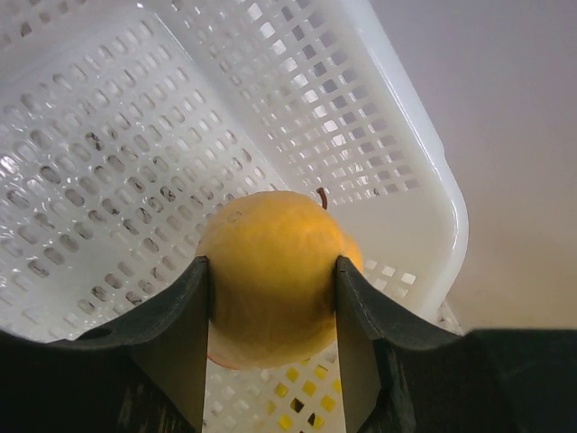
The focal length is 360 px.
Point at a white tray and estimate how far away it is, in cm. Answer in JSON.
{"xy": [135, 135], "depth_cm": 20.4}
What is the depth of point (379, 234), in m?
0.24
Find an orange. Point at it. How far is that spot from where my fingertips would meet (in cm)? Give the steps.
Where the fingertips would meet: pixel (276, 265), depth ~ 14.9 cm
Orange: pixel (270, 239), depth ~ 12.9 cm
Forward = object depth - fingertip depth = 12.9 - 14.9 = -2.0 cm
Right of the fingertips ~ -0.1 cm
Down from the fingertips ~ -1.2 cm
Total distance = sqrt(forward**2 + right**2 + down**2) = sqrt((-2.0)**2 + (-0.1)**2 + (-1.2)**2) = 2.3 cm
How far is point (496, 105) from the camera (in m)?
0.20
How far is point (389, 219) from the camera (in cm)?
23.9
